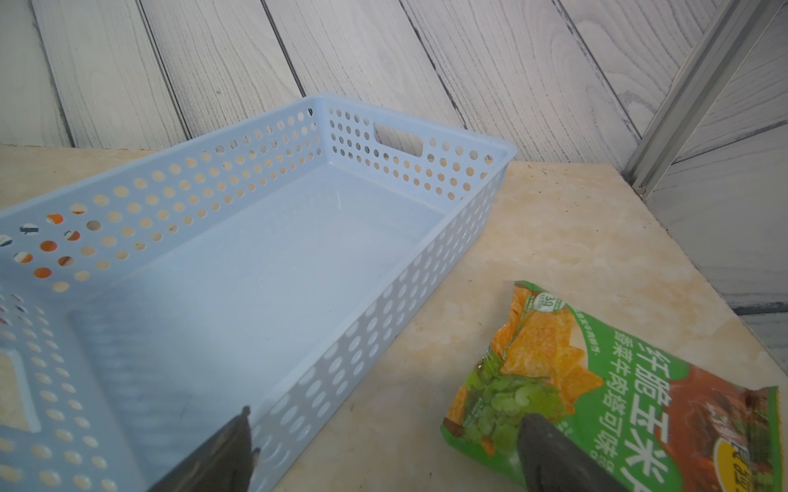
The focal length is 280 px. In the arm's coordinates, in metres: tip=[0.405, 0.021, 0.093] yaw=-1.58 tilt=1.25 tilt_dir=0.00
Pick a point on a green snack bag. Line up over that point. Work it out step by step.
Green snack bag: pixel (669, 426)
Going straight down, the gripper lands at: (392, 469)
Offset right in the image ≈ 0.135 m
Offset up in the image ≈ 0.013 m
Image right, in the arm's axes = (cos(yaw), sin(yaw)) = (cos(-1.58), sin(-1.58)) = (-0.009, -1.000)
Image up, in the arm's axes = (-sin(yaw), cos(yaw)) = (1.000, -0.009)
Move = offset right · image right + offset up · image up = 0.135 · (-0.009, -1.000) + 0.013 · (1.000, -0.009) = (0.012, -0.135) m
New position = tip + move = (0.405, 0.021) + (0.012, -0.135) = (0.417, -0.114) m
Length of the move = √(0.012² + (-0.135)²) = 0.136 m
Lined up before the move (within 0.02 m)? 0.136 ≥ 0.02, so no
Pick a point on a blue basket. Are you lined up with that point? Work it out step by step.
Blue basket: pixel (217, 279)
Going straight down, the gripper lands at: (392, 469)
Offset right in the image ≈ -0.152 m
Offset up in the image ≈ 0.127 m
Image right, in the arm's axes = (cos(yaw), sin(yaw)) = (cos(-1.58), sin(-1.58)) = (-0.009, -1.000)
Image up, in the arm's axes = (-sin(yaw), cos(yaw)) = (1.000, -0.009)
Move = offset right · image right + offset up · image up = -0.152 · (-0.009, -1.000) + 0.127 · (1.000, -0.009) = (0.128, 0.151) m
New position = tip + move = (0.405, 0.021) + (0.128, 0.151) = (0.533, 0.172) m
Length of the move = √(0.128² + 0.151²) = 0.198 m
Lined up (within 0.02 m)? 0.198 ≥ 0.02, so no
